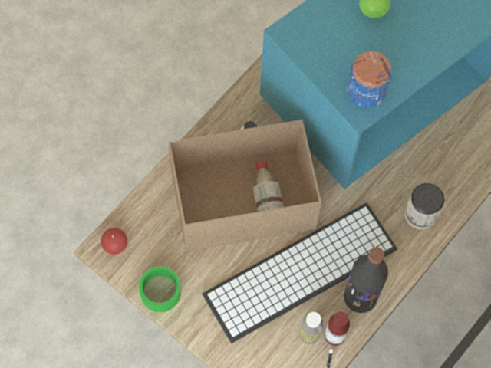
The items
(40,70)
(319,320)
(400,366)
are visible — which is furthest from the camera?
(40,70)

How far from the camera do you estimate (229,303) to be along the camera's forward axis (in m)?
2.639

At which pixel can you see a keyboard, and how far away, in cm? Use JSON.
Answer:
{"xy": [296, 273], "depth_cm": 267.1}

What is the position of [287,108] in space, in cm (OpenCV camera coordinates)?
(9.6, -17.4, 274.6)

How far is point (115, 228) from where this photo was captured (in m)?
2.670

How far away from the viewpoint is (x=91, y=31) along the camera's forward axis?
377.2 centimetres

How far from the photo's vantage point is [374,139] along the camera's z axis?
280.2 cm

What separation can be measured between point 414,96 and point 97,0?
136.0 centimetres

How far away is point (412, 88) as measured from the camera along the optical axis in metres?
2.513

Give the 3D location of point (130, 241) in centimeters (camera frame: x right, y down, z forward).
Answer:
(-26.1, 12.9, 270.7)

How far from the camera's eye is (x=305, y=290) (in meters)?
2.653

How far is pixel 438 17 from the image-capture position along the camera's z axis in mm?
2578

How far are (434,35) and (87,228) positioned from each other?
137.6 centimetres

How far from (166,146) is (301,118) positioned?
99.5 centimetres

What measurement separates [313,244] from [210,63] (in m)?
1.190

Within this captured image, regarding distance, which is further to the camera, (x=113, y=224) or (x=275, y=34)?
(x=113, y=224)

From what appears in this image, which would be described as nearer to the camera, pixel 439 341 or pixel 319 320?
pixel 319 320

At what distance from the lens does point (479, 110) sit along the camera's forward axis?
2845mm
